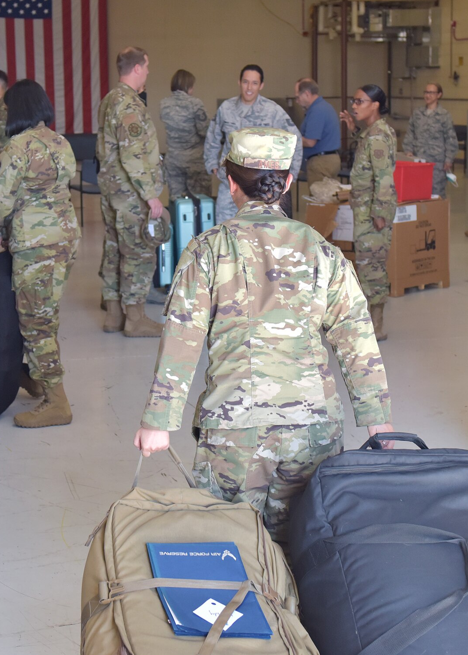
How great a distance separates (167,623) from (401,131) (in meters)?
15.1

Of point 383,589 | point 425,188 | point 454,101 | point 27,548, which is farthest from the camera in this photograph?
point 454,101

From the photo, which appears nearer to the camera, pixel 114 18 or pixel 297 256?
pixel 297 256

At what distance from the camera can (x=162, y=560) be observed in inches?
60.5

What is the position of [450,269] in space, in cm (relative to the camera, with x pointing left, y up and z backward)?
(-176, 47, -736)

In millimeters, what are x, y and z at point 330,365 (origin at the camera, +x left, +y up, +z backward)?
(-542, -213, -5059)

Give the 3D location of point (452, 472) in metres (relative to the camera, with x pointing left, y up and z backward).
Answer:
(-0.40, -0.26, -1.64)

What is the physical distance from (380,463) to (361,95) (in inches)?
147

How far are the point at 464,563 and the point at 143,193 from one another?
12.7ft

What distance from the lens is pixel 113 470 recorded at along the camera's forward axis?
341 cm

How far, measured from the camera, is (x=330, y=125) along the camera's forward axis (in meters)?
7.83

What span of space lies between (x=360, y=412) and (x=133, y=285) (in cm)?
359

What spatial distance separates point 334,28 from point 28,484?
13.3 m

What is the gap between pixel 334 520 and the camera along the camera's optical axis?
1.58m

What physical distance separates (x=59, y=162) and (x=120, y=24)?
1217 centimetres

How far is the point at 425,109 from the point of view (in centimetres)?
924

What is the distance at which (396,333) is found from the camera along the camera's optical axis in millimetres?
5468

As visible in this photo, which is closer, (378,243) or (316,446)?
(316,446)

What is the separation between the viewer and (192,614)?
56.5 inches

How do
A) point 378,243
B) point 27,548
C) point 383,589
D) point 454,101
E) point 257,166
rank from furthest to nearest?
point 454,101 → point 378,243 → point 27,548 → point 257,166 → point 383,589

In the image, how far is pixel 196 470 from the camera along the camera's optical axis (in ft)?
6.33

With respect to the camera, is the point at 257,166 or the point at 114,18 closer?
the point at 257,166

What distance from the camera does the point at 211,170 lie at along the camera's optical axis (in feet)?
20.9
